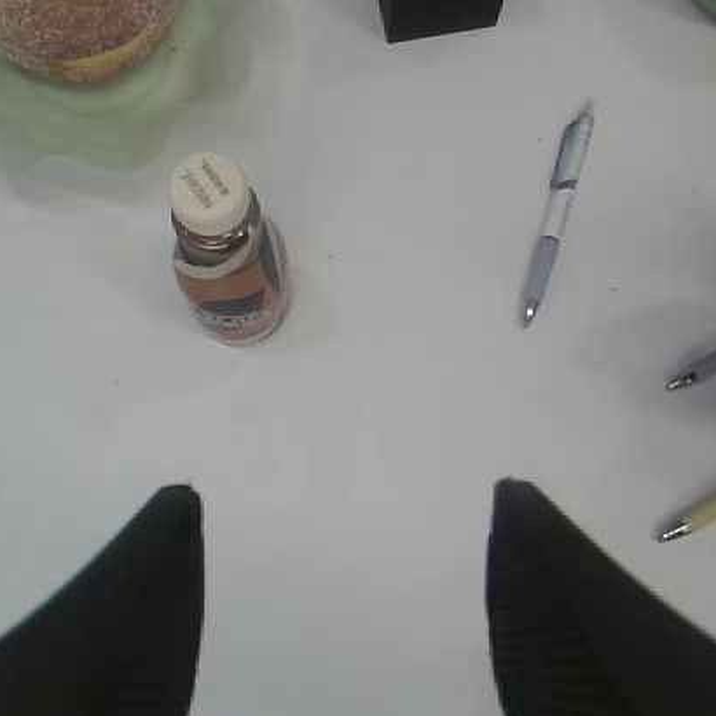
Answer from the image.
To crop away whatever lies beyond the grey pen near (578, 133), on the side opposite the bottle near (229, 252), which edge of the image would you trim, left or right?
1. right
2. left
1
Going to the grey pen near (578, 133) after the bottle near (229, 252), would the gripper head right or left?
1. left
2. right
2
